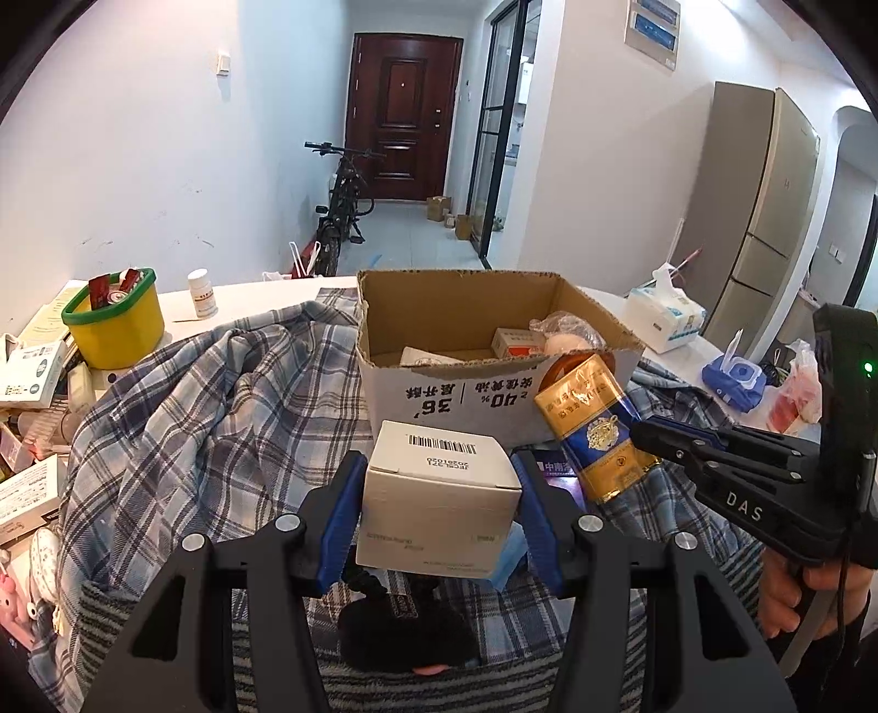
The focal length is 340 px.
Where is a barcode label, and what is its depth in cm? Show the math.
Position in the image: (425, 441)
Endpoints: (409, 439), (476, 449)
Size in the image = sqrt((476 - 409)^2 + (449 - 439)^2) = 68 px
True size: about 2.5 cm
Distance = focal length * true size / size in the image = 340 * 2.5 / 68 = 12.5 cm
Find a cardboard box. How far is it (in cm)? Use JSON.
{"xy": [440, 493], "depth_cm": 9.9}
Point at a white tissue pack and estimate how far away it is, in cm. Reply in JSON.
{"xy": [663, 318], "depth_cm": 39.6}
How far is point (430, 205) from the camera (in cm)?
311.0
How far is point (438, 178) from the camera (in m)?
3.504
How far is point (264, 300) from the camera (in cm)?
40.8
